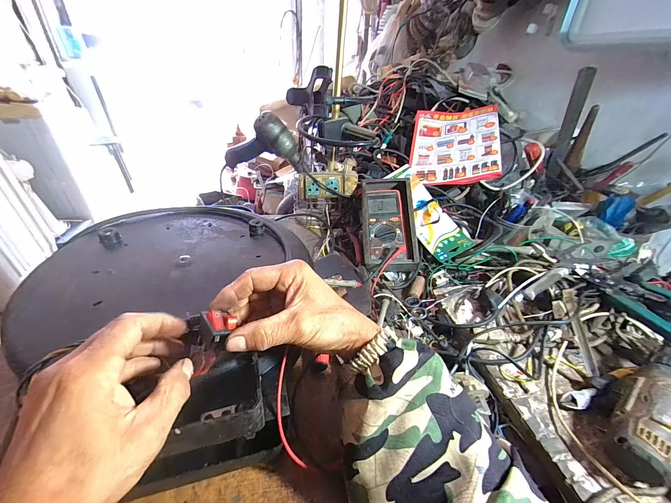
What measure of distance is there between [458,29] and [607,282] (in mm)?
1125

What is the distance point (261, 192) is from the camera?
87.12 inches

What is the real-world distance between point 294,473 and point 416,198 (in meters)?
0.574

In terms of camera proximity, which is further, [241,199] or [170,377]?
[241,199]

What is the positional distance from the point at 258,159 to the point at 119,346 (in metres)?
2.325

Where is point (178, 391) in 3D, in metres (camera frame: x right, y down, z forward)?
(-0.116, 0.103, 0.210)

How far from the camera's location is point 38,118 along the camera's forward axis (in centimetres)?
167.8

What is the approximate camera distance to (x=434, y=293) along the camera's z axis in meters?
0.539

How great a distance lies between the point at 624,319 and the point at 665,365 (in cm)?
12.3

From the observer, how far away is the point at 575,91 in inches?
23.17

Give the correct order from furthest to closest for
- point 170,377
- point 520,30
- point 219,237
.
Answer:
point 520,30, point 219,237, point 170,377

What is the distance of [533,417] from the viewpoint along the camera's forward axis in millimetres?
350

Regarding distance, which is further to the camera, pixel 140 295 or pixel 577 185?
pixel 577 185

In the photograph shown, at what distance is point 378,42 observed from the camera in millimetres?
1639

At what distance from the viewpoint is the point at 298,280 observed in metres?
0.265

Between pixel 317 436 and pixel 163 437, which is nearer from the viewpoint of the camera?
pixel 163 437

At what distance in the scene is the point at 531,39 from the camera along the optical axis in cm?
92.2

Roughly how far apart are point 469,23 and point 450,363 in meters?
1.283

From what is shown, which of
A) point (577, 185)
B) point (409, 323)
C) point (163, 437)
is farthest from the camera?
point (577, 185)

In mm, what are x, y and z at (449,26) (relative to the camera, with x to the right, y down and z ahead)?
(455, -903, 1146)

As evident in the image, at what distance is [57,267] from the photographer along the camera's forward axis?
13.76 inches

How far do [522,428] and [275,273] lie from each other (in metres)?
0.355

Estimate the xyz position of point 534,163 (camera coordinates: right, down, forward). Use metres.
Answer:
(0.513, -0.228, 0.740)
